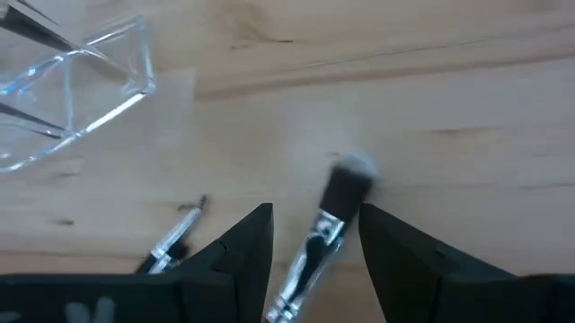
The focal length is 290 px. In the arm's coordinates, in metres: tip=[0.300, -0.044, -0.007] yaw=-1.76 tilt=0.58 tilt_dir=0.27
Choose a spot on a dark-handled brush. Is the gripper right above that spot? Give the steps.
Dark-handled brush: at (334, 202)
Where the gripper would land: (323, 211)
Error right in the picture ~ 0.004 m
Error up in the picture ~ 0.004 m
Picture right, in the arm's axes = (cos(yaw), sin(yaw)) = (cos(-1.76), sin(-1.76)) = (-0.188, -0.982)
Picture up, in the arm's axes = (-sin(yaw), cos(yaw)) = (0.982, -0.188)
Move = error right * picture right + error up * picture up = 0.004 * (-0.188, -0.982) + 0.004 * (0.982, -0.188) = (0.003, -0.005) m
Goal = tip + move = (0.300, -0.044) + (0.003, -0.005) = (0.303, -0.049) m
Distance to move = sqrt(0.003**2 + (-0.005)**2) = 0.006 m
Lined up (within 0.02 m)? 0.006 < 0.02, so yes
